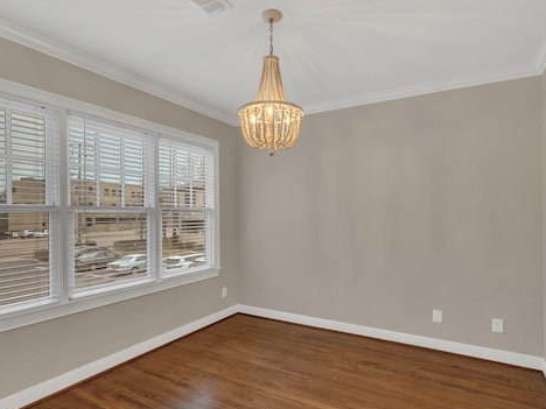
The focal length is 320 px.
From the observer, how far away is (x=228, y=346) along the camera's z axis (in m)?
3.34

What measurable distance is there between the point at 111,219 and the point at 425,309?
3.22 m

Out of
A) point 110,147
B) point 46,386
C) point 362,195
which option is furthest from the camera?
point 362,195

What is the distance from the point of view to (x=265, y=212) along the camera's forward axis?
14.1 feet

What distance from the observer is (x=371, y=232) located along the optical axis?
3519mm

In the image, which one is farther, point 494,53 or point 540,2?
point 494,53

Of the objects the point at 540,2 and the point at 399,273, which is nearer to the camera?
the point at 540,2

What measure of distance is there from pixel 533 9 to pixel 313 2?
1.44m

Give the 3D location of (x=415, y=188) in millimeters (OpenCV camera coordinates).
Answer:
(1496, -165, 3289)

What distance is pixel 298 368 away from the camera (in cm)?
284

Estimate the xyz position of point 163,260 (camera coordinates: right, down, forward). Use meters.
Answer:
(-1.17, 0.61, 3.48)

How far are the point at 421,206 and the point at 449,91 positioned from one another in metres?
1.17

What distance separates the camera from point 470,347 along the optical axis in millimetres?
2981

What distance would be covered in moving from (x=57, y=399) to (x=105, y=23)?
2.77 m

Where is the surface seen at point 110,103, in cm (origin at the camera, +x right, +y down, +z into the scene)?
(-147, -91, 300)

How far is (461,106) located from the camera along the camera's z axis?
3.10 metres

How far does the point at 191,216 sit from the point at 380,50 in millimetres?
2645

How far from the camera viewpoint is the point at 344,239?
369cm

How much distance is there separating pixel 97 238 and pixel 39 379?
3.73ft

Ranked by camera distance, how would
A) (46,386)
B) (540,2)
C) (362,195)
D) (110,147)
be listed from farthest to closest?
1. (362,195)
2. (110,147)
3. (46,386)
4. (540,2)

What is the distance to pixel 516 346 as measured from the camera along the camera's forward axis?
2.79 meters

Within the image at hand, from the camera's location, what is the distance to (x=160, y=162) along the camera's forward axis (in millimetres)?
3482

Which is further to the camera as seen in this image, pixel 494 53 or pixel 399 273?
pixel 399 273
